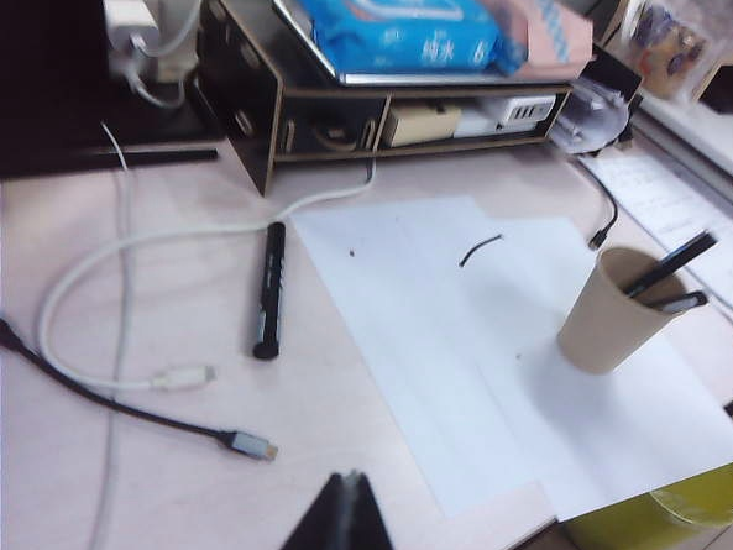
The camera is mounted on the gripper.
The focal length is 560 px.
**Question:** The cup located at <608, 323> is on the left or the right of the end effector?
**Answer:** Right

**Question:** Figure out the distance from the fingertips to the marker located at <267, 335>.
**Answer:** About 31.2 cm

**Question:** In the direction the gripper is pointing, how far off is the cup located at <608, 323>?
**Answer:** About 29.2 cm

